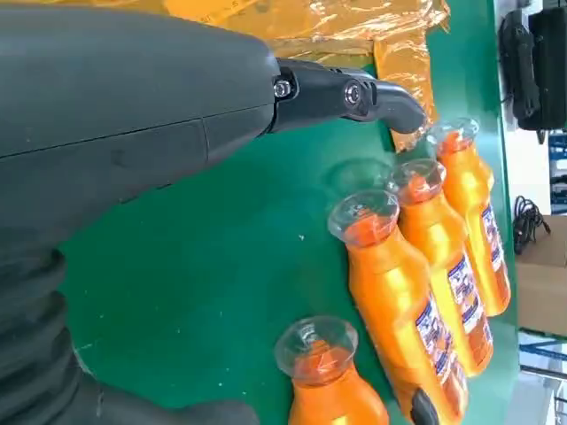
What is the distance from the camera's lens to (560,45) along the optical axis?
68.8 cm

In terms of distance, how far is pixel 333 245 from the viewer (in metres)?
0.34

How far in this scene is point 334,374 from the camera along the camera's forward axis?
270mm

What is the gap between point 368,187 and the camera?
0.38m

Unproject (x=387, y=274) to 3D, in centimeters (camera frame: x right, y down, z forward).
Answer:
(8.8, 5.3, 31.2)

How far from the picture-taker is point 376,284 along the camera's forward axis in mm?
316

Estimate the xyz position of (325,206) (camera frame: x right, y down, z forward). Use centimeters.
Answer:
(3.7, -0.5, 32.5)

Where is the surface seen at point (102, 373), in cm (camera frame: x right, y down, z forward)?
(-8.8, 7.9, 19.5)

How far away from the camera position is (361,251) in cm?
31.0

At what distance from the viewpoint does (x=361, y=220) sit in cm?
30.3

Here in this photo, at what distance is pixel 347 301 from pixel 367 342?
5.8cm

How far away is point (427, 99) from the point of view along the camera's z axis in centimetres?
44.7

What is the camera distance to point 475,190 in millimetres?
432

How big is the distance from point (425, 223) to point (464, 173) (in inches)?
4.51
